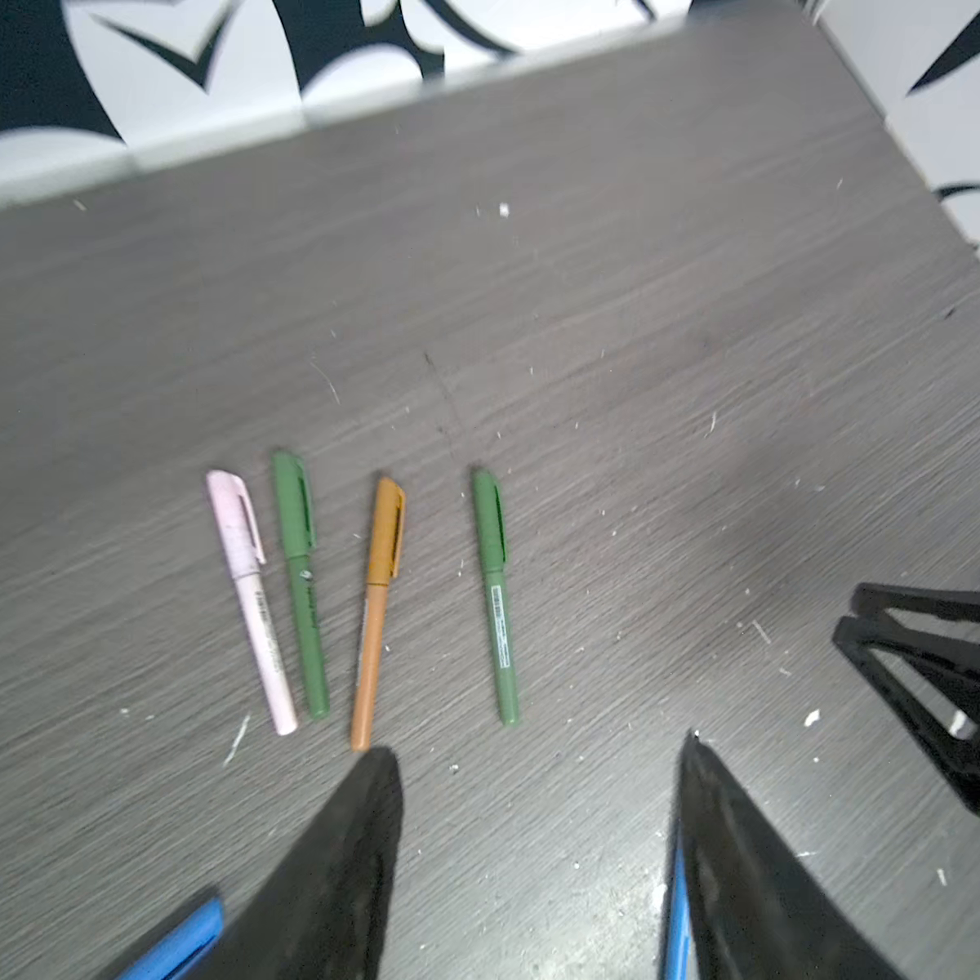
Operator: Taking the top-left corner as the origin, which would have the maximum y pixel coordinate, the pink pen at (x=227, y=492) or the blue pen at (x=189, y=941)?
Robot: the blue pen
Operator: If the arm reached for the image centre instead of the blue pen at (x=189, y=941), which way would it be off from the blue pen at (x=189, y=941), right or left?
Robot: right
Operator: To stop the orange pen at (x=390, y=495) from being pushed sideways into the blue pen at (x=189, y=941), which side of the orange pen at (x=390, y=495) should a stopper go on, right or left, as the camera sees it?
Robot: left
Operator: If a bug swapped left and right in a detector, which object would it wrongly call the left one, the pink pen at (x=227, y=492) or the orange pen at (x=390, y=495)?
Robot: the orange pen
